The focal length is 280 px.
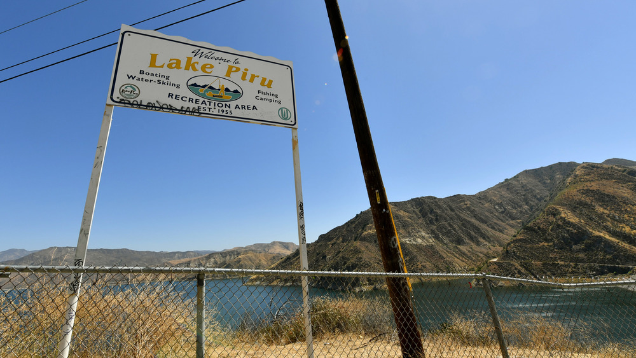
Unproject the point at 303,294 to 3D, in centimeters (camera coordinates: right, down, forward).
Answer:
(-17, 134, 323)

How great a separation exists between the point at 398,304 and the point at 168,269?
9.35 ft

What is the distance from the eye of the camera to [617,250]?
51.2m

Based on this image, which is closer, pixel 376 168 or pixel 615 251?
pixel 376 168

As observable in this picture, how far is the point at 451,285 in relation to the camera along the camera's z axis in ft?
13.5

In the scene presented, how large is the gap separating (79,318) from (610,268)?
74602 millimetres

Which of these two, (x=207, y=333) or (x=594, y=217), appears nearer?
(x=207, y=333)

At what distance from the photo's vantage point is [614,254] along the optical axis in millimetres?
51250

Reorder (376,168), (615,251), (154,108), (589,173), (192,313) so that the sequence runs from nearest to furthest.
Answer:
(154,108) → (376,168) → (192,313) → (615,251) → (589,173)

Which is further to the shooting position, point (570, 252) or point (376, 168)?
point (570, 252)

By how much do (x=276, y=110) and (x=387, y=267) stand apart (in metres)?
2.82

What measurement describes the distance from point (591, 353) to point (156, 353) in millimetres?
8084

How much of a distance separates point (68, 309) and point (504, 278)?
4.91m

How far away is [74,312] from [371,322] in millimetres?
5995

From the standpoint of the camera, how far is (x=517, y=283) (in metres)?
4.42

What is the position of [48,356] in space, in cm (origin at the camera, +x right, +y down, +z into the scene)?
(-312, 206, 321)

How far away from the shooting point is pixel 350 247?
73562mm

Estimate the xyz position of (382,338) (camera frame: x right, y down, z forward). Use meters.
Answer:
(1.37, 3.40, 5.89)

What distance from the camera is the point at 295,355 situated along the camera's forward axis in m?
4.68

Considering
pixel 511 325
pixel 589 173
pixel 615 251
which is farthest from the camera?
pixel 589 173

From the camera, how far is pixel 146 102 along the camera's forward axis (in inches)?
137

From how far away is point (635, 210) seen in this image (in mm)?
57750

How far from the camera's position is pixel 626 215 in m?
57.3
